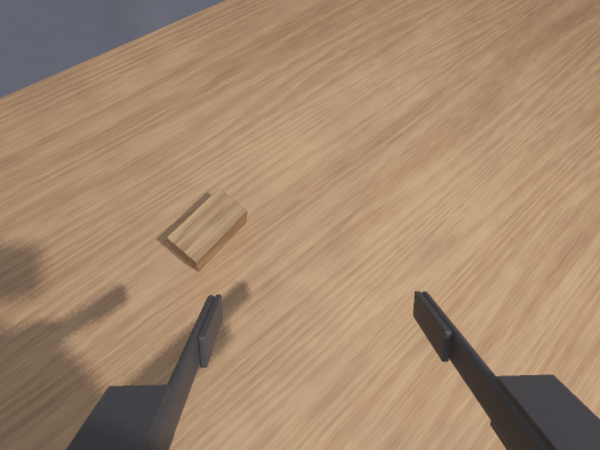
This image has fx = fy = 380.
what depth is the block near (207, 229) at
Report lengths in centimetres. Digits only.
Answer:
26.1
what depth is the spot at pixel (81, 180) at
Report lengths in centimetres. Digits only.
Answer:
28.5
what depth is the spot at pixel (590, 365) at
Report lengths in centimetres. Digits only.
Answer:
29.6
what depth is the spot at pixel (469, 240) at
Report lengths in centimetres. Digits only.
Answer:
32.0
what depth is the spot at pixel (532, 222) at
Report lengths in centimetres. Digits only.
Answer:
33.7
what depth is the spot at pixel (385, 96) at
Report lengths in centimetres. Digits only.
Answer:
36.3
In this picture, how far from the camera is the spot at pixel (453, 30)? Report lengths in centimetres. Digits only.
Answer:
41.4
Along the viewing direction, how far away is the spot at pixel (268, 159)? Report lengths in centimetres. Digits only.
Answer:
31.7
